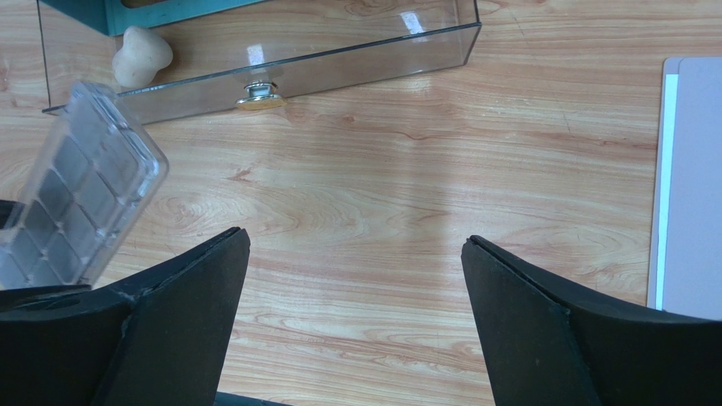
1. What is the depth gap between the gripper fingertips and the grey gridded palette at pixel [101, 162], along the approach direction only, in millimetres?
26 millimetres.
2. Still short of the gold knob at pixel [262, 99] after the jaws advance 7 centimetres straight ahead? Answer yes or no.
Yes.
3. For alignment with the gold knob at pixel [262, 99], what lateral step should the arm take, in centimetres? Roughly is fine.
8 centimetres to the left.
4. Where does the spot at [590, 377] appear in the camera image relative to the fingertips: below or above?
Below.
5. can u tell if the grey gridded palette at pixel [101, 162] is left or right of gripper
Left.
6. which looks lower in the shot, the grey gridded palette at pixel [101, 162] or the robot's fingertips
The robot's fingertips.
